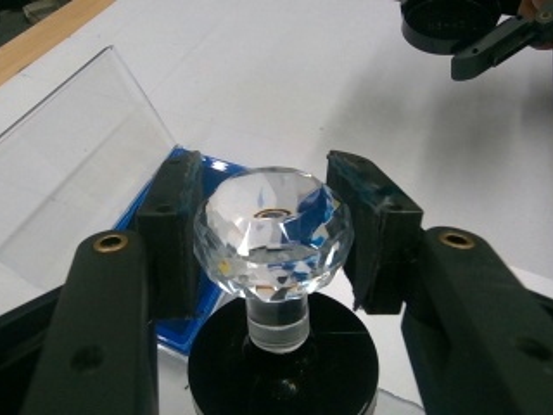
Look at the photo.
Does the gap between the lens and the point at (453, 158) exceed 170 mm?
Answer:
yes
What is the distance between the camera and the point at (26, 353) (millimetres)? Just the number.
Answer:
62
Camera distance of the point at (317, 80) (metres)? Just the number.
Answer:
0.363
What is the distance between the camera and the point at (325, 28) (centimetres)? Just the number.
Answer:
42.4
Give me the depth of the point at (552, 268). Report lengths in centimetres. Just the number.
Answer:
24.5
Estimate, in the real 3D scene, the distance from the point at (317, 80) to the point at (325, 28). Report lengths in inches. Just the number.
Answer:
4.0
